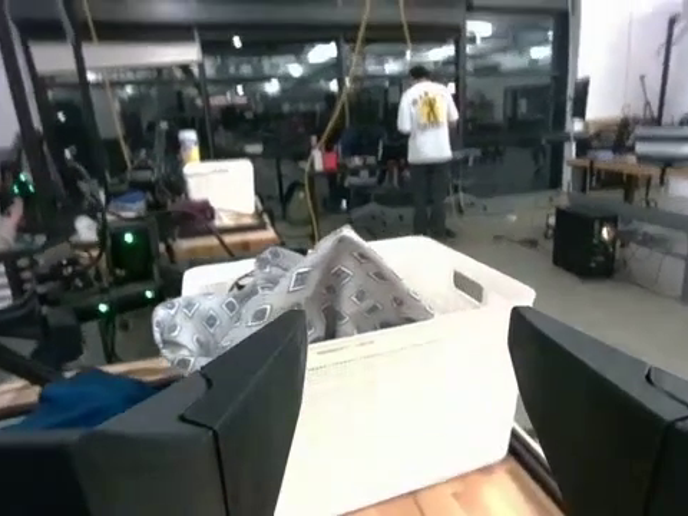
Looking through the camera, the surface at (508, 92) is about 4.74 meters away.
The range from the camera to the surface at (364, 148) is 4.83 meters.
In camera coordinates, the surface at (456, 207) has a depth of 5.39 meters.
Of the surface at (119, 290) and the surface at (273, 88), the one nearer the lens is the surface at (119, 290).
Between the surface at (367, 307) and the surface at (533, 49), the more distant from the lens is the surface at (533, 49).
